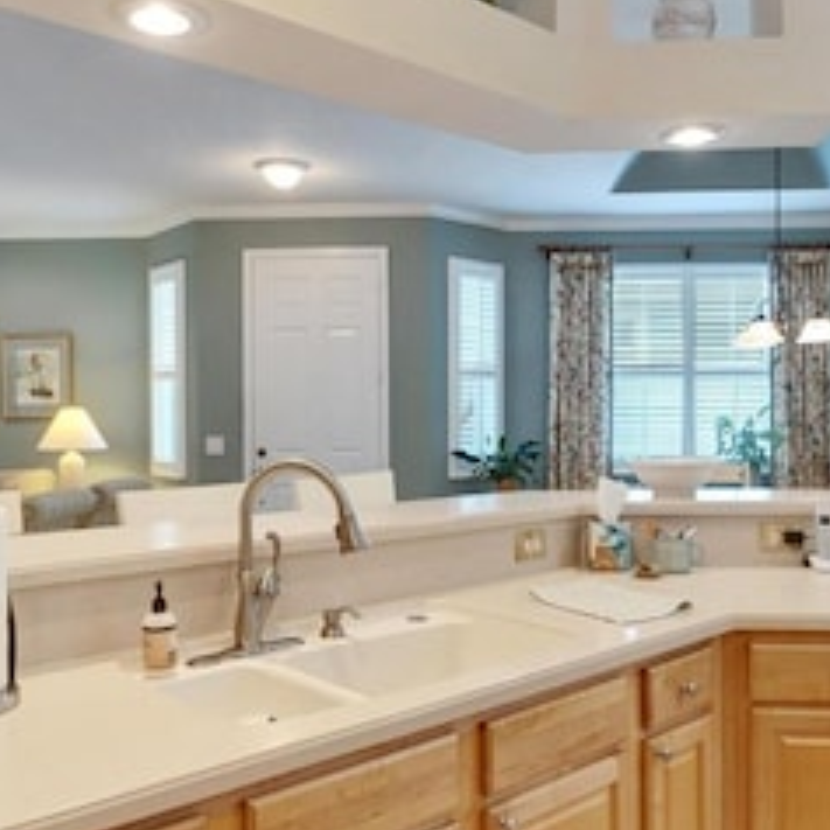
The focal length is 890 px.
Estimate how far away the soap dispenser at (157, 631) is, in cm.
163.4
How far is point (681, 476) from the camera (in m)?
2.818
